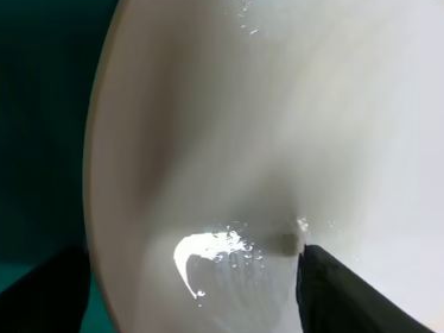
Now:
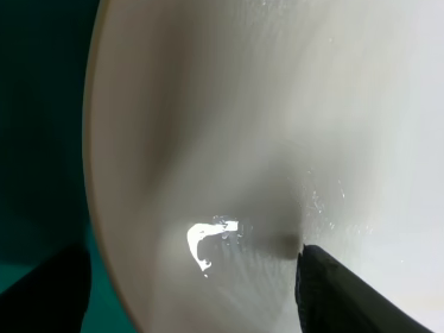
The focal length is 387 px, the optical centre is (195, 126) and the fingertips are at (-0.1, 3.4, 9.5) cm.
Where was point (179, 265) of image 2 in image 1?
[172, 286]
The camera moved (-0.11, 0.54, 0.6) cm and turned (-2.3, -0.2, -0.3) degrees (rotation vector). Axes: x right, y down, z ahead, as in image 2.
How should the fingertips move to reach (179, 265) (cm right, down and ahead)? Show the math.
In image 1: (172, 286)
Lens distortion: small
With the camera's turn undone = (172, 286) rotated by (2.3, 0.2, 0.3) degrees = (173, 268)
Parallax in x = 173 - 179 = -6 px, too small to triangulate
Depth by eye: about 9.4 cm
Right of the camera = (x - centre x) * depth / focal length = (179 - 195) * 9.4 / 387 = -0.4 cm
Down from the camera = (y - centre y) * depth / focal length = (265 - 126) * 9.4 / 387 = 3.4 cm
From the fingertips = (right, down, depth) - fingertips = (-0.4, 3.4, 9.4) - (-0.1, 3.4, 9.5) = (-0.3, 0.0, -0.1) cm
Would closing now pinch that exact spot? yes
